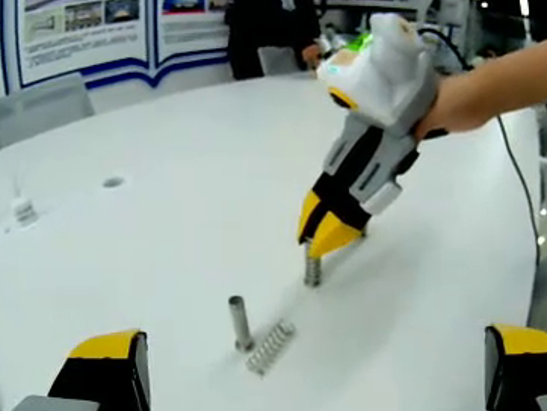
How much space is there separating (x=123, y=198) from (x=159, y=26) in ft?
6.820

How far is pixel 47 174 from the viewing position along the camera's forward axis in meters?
0.546

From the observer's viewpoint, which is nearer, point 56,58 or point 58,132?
point 58,132

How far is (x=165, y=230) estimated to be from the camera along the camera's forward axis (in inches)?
15.51

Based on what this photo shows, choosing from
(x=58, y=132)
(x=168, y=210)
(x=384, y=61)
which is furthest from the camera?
(x=58, y=132)

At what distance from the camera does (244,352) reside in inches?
9.72

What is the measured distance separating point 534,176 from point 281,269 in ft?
1.880

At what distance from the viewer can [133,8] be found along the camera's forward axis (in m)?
1.767

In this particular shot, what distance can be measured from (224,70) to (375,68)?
2.655m

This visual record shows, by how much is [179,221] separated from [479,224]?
41.3 centimetres

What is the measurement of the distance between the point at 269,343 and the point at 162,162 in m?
0.431

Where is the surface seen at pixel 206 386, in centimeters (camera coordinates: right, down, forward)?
(-5.6, 14.1, 21.8)

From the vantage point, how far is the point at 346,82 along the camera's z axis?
0.204 metres

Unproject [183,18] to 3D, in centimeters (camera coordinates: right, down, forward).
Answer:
(-72.8, -139.8, 207.9)

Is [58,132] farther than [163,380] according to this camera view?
Yes

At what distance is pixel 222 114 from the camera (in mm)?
856

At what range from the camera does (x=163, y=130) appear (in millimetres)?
745

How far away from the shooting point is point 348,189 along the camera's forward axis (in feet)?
0.918

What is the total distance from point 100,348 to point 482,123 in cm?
29.9

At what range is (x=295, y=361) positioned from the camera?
237mm

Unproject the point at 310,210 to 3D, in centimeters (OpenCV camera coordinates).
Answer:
(3.3, 0.5, 28.7)

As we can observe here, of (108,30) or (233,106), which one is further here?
(108,30)

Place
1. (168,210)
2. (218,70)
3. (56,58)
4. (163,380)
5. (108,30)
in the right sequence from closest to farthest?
(163,380) → (168,210) → (56,58) → (108,30) → (218,70)
